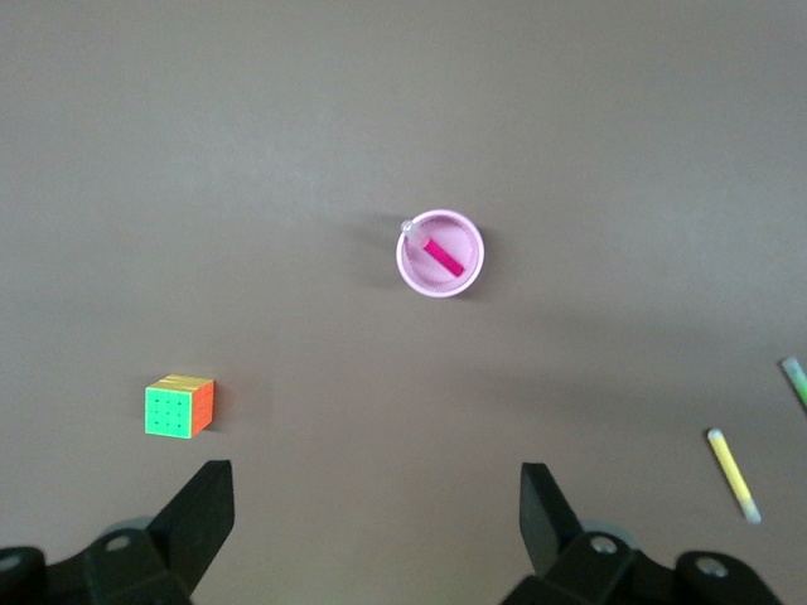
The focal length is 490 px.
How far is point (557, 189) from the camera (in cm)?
57.9
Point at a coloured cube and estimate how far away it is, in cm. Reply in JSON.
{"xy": [178, 400], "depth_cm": 59.1}
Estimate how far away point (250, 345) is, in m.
0.64
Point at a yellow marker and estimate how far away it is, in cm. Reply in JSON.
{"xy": [715, 437], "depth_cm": 60.3}
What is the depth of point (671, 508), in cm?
62.9
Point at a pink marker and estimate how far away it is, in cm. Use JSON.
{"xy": [412, 232], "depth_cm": 49.1}
